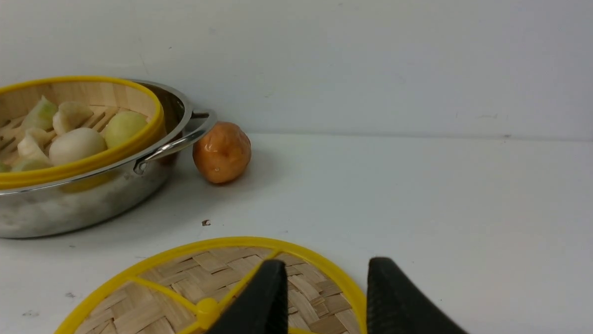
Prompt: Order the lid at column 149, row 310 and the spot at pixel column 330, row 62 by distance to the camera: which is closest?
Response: The lid at column 149, row 310.

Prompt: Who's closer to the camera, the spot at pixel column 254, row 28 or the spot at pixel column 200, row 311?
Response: The spot at pixel column 200, row 311.

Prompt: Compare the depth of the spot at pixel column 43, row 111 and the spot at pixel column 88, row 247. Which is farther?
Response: The spot at pixel column 43, row 111.

